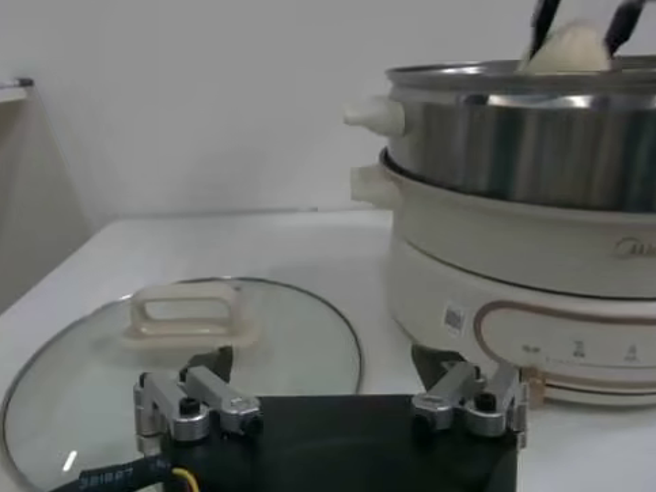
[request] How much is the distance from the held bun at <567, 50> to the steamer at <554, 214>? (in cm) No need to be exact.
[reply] 20 centimetres.
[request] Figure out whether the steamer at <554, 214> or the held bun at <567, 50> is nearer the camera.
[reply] The steamer.
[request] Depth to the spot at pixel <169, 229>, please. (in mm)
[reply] 663 millimetres.
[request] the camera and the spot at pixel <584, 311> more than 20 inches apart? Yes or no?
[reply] No.
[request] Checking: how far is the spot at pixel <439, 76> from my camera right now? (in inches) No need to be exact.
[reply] 11 inches.
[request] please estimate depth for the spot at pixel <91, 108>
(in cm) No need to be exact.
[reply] 65 centimetres.
